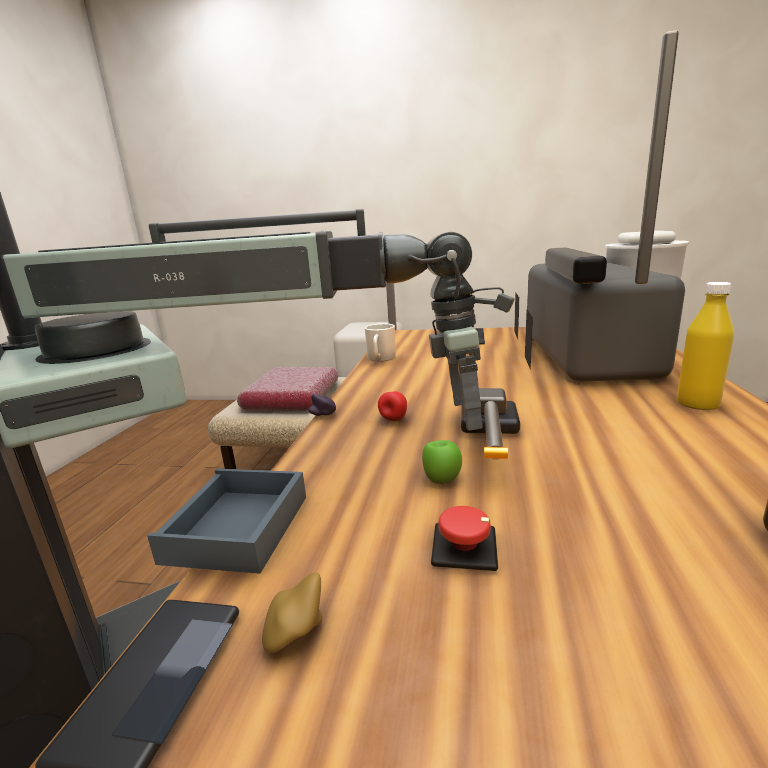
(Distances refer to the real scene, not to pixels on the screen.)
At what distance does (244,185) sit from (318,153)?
1.621 ft

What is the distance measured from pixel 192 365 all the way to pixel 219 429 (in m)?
1.453

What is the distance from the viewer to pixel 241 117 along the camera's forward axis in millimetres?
2539

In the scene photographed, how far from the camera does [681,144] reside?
221.5cm

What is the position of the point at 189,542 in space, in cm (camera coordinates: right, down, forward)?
(-21.1, 17.2, 48.5)

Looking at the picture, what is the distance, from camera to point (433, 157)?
7.977ft

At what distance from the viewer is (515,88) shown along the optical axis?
2.261 m

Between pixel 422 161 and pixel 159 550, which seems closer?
pixel 159 550

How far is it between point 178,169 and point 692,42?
2764 millimetres

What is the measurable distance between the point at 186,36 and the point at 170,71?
0.201 m

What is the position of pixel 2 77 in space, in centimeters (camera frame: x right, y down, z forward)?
(-175.2, -140.8, 205.2)

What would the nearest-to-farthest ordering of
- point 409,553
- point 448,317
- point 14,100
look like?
point 409,553 < point 448,317 < point 14,100

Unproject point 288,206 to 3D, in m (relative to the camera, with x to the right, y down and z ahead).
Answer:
(-0.568, -1.055, 2.656)

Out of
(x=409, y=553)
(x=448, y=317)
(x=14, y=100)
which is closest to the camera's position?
(x=409, y=553)

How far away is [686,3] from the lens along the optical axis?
2.038 metres

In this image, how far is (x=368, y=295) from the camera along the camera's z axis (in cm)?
274.7

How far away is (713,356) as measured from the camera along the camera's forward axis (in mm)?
764

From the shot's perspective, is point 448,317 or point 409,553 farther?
point 448,317

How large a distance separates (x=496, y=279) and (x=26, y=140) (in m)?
2.484

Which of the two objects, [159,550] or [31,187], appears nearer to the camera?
[159,550]

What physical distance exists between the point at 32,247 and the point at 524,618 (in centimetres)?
271.9

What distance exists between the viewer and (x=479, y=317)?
2670mm

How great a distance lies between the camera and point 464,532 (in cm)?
46.6
